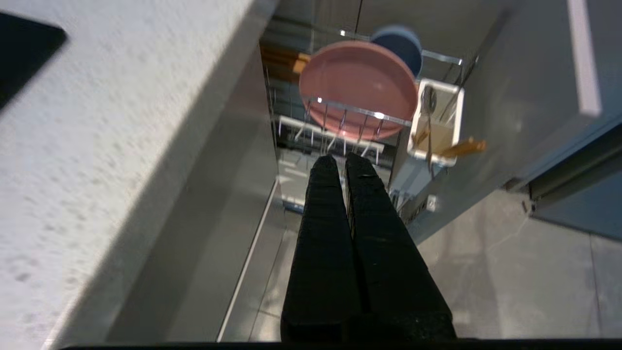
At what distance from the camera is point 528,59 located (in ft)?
1.32

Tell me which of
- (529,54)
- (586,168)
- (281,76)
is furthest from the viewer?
(586,168)

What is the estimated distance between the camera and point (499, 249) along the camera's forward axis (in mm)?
987

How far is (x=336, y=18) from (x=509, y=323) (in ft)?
3.13

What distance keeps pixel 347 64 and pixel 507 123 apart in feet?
0.79

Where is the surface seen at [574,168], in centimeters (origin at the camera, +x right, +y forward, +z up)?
(72.9, 86.9, 2.9)

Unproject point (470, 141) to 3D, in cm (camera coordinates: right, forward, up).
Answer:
(21.4, 42.4, 5.1)

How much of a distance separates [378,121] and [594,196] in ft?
2.35

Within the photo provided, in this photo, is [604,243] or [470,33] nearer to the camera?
[470,33]

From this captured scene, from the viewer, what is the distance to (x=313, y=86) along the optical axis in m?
0.54

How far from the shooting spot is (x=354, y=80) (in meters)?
0.51

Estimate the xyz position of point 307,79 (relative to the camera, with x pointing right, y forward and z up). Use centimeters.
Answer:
(-0.6, 52.4, 16.5)

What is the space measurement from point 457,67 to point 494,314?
728 millimetres

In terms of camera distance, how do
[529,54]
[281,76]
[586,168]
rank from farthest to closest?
[586,168] → [281,76] → [529,54]

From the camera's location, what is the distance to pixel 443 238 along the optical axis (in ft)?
3.29

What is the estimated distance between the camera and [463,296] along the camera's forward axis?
0.94m

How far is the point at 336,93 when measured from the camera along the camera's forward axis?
54.0 centimetres

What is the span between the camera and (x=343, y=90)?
20.95 inches

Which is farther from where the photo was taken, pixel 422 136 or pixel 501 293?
pixel 501 293

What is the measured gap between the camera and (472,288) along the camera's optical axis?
944mm

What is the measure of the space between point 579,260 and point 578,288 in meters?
0.09

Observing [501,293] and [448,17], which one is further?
[501,293]

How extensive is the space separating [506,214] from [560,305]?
0.969 ft
